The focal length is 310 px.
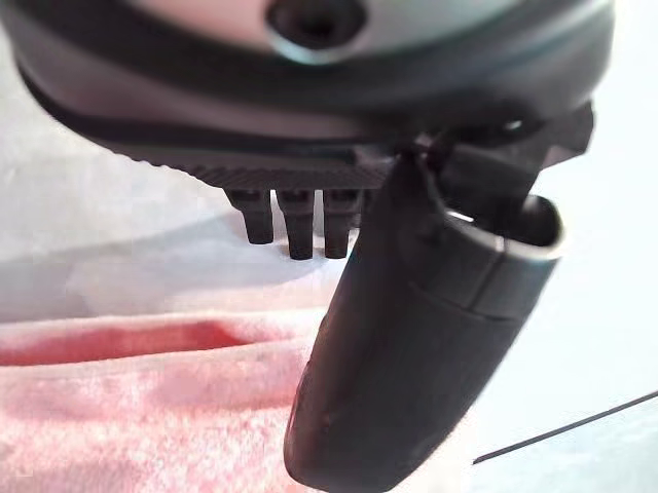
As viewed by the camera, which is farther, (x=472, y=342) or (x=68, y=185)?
(x=68, y=185)

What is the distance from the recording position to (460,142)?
4.9cm

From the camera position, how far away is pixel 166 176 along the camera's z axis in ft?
0.567

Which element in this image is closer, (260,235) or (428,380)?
(428,380)

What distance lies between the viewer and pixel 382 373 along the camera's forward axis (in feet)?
0.210

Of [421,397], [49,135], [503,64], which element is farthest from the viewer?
[49,135]

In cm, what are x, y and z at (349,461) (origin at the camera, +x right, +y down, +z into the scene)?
(0.5, 5.0, 7.9)

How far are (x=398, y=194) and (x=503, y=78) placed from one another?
0.022 meters

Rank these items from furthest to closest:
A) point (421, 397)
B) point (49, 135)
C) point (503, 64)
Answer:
point (49, 135) > point (421, 397) > point (503, 64)

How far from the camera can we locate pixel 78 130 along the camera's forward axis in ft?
0.202

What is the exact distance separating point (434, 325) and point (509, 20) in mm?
44

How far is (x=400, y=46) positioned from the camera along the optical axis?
0.043m

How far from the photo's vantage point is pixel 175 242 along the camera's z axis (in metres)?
0.180

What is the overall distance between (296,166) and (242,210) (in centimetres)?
8.0

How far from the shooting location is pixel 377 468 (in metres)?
0.078

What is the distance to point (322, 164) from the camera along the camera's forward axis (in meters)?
0.064

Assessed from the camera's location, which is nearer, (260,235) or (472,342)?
(472,342)

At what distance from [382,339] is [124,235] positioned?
6.43 inches

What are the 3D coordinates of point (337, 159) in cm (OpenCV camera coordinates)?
(0.2, -1.9, 6.1)

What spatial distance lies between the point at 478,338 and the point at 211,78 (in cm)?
6.0

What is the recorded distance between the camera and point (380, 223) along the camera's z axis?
0.199 ft

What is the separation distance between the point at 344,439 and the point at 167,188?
0.156 metres

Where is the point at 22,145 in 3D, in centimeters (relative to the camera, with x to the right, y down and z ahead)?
(-14.1, -5.1, 14.7)
